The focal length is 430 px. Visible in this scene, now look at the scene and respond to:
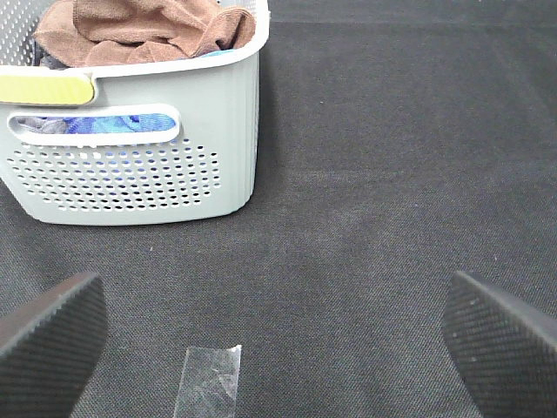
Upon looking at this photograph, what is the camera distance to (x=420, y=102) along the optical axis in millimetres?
577

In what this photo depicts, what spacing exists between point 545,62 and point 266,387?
0.610m

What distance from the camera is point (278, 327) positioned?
37.3cm

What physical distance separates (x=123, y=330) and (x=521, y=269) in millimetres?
370

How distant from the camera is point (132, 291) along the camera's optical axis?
1.290 ft

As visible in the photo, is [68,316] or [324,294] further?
[324,294]

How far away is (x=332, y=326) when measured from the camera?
1.229 ft

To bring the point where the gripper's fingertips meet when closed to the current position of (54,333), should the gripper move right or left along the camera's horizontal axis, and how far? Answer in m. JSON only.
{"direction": "left", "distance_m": 0.048}

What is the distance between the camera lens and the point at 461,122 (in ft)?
1.811

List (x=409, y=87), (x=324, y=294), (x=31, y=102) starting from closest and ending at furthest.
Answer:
(x=31, y=102)
(x=324, y=294)
(x=409, y=87)

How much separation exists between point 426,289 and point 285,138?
0.238 m

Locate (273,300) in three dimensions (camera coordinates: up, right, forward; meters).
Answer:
(-0.099, -0.003, 0.389)

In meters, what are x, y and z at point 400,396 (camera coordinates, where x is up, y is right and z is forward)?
(-0.162, 0.097, 0.339)

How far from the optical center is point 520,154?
515 millimetres

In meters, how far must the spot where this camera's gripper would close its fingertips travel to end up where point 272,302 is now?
0.276

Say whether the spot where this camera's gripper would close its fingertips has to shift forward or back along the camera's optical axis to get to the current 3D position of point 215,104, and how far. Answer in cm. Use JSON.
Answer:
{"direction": "forward", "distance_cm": 20.4}

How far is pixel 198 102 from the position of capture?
1.045 feet

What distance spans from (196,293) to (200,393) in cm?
8.5

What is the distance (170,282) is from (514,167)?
40.3cm

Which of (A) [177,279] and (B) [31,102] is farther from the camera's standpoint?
(A) [177,279]

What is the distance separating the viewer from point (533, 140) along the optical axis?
0.531m

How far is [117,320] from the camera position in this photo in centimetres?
37.5

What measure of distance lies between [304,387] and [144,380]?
0.127 meters

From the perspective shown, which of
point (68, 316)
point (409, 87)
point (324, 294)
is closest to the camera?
point (68, 316)

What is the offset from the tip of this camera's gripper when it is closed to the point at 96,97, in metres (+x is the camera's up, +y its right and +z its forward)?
(0.095, -0.122, 0.172)

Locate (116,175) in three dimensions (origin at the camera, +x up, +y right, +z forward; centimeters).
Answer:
(1.2, -13.7, 36.7)

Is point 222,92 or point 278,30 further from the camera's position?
point 278,30
